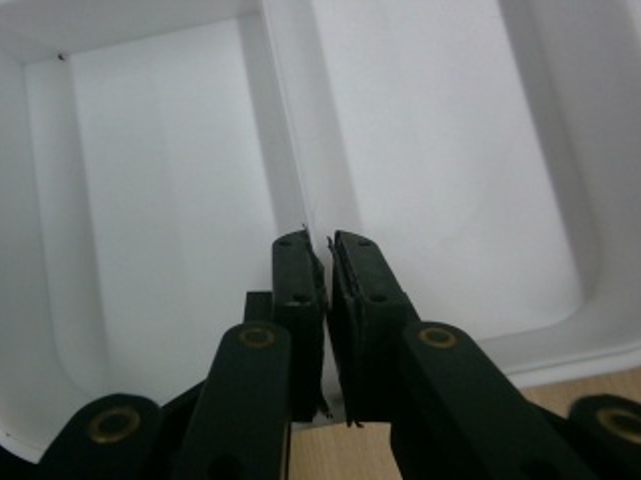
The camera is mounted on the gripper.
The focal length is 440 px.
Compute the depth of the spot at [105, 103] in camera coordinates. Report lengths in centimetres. approximately 19.1 centimetres
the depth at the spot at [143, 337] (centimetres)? approximately 17.5 centimetres
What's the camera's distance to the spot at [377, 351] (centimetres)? approximately 7.7 centimetres
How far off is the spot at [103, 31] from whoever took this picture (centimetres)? approximately 18.5 centimetres
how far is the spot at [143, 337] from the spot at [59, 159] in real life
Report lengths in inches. approximately 3.5 inches
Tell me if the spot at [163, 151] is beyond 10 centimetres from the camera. yes
